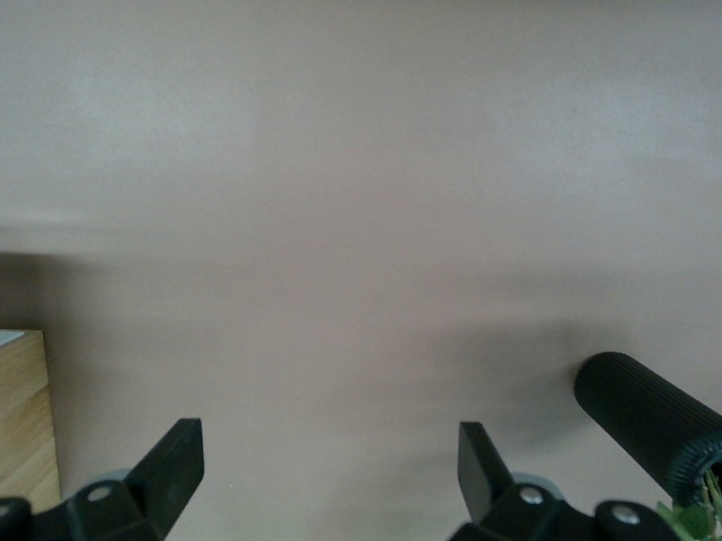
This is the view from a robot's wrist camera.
[request] Tell me if the black ribbed cylinder at pixel (668, 431) is further right than the fingers. Answer yes or no.
[reply] Yes
[request] How far from the camera would you say the black ribbed cylinder at pixel (668, 431) is? Use centimeters.
[reply] 42.9 centimetres, roughly.
[request] What vertical offset, in the gripper frame, lies between the black ribbed cylinder at pixel (668, 431) and the gripper's approach axis? Use centimeters.
[reply] About 12.8 centimetres down.
